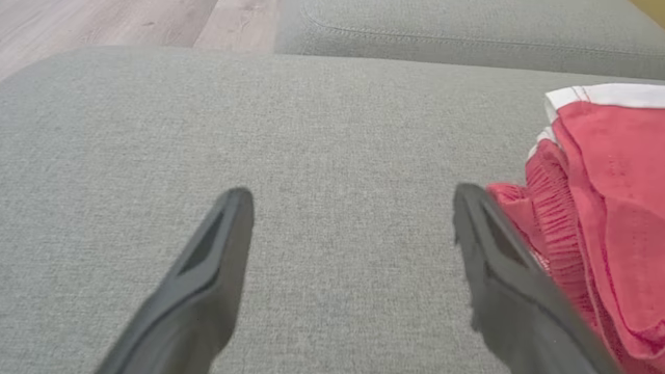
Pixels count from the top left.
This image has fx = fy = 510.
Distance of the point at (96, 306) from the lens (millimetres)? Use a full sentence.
The distance between the lens and the point at (96, 306) is 232 millimeters.
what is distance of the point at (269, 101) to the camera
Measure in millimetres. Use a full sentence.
In camera coordinates, the point at (269, 101) has a depth of 379 millimeters.
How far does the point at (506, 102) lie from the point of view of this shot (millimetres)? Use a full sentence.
By my estimate, the point at (506, 102) is 400 millimeters from the camera.
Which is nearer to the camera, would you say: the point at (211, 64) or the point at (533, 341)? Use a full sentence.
Out of the point at (211, 64) and the point at (533, 341), closest to the camera is the point at (533, 341).
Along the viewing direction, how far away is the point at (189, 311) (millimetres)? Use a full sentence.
The camera sees the point at (189, 311) at a depth of 77 millimeters.
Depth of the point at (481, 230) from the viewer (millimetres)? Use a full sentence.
The photo places the point at (481, 230) at a depth of 91 millimeters.
